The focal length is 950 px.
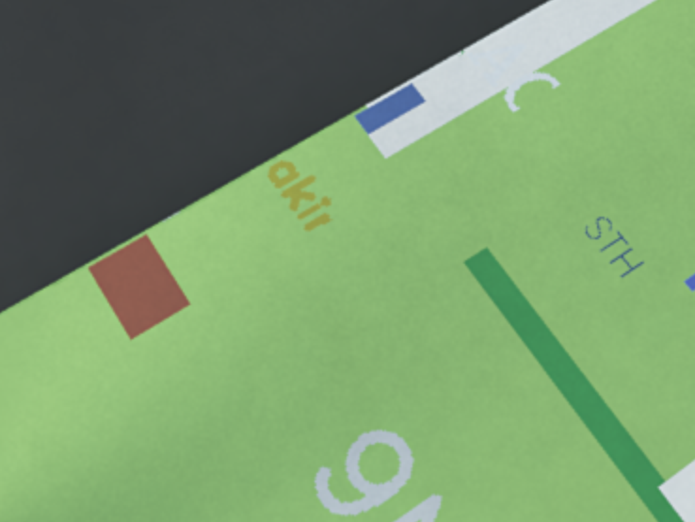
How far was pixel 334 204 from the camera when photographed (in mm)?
119

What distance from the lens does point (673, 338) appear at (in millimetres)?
108

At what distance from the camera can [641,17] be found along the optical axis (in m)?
0.13

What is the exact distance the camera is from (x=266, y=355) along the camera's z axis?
0.11 m

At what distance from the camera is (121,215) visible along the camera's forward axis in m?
0.14

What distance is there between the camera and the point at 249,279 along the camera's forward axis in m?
0.12

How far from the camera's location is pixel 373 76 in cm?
14.3
